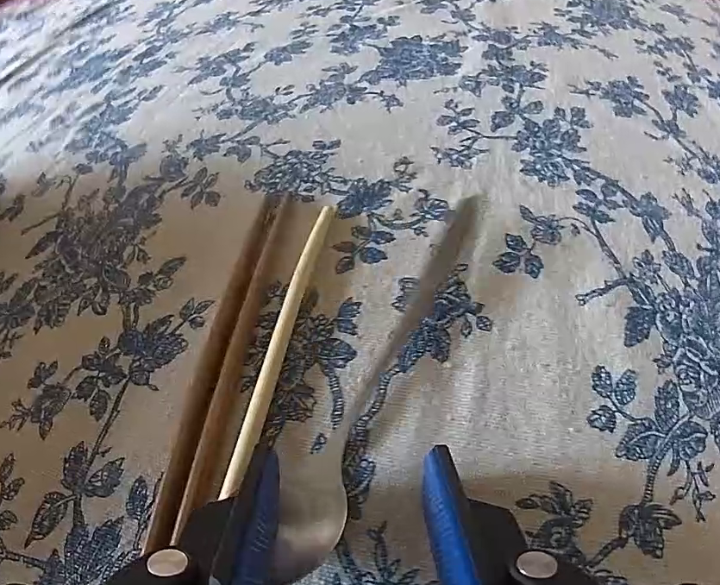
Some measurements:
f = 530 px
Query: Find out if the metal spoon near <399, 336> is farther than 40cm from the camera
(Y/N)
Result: N
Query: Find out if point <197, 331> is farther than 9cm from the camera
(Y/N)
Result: Y
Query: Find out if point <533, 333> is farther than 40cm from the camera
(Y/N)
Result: N
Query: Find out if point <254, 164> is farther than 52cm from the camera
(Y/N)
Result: N
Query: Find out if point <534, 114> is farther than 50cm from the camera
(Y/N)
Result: N
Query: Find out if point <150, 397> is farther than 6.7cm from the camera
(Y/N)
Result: Y
